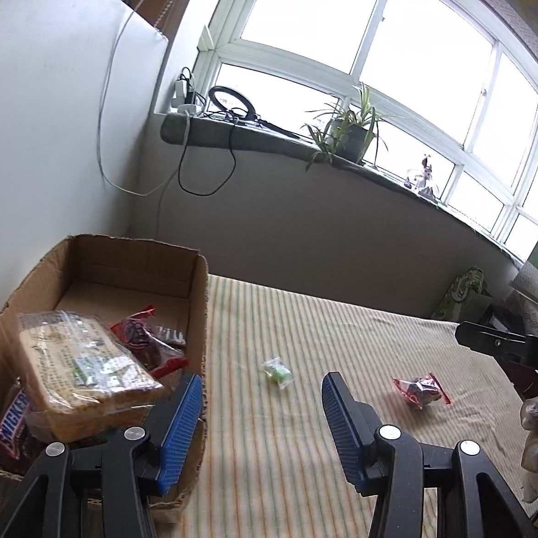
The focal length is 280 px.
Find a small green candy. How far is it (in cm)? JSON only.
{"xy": [278, 373], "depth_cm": 27.2}
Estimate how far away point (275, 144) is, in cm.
62.1
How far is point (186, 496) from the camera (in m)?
0.12
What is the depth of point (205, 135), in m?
0.59
